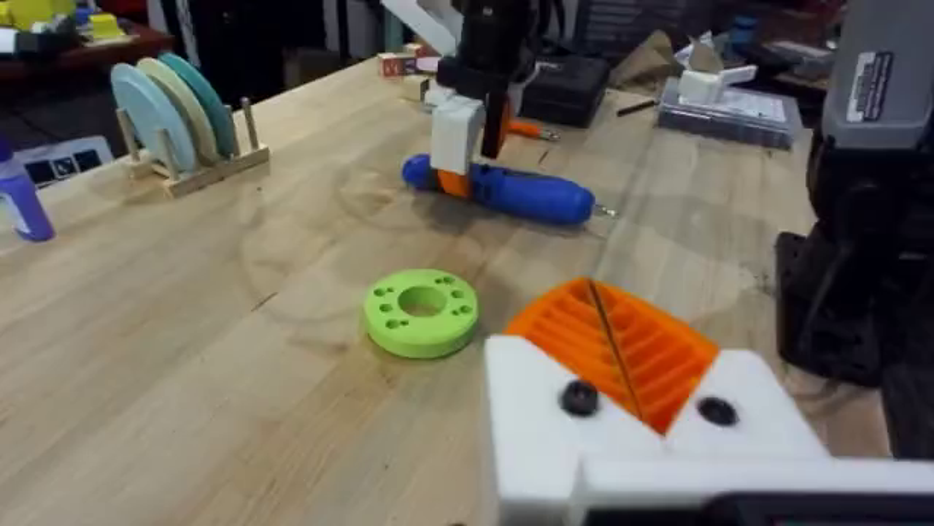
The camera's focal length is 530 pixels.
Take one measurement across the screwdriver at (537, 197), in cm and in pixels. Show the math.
Physical span ≈ 23.5 cm
Endpoints: (403, 174), (614, 211)
Span in pixels = √((614 − 403)² + (211 − 174)²) = 214 px
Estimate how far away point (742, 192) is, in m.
0.642
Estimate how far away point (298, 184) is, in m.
0.589
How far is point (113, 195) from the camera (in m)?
0.548
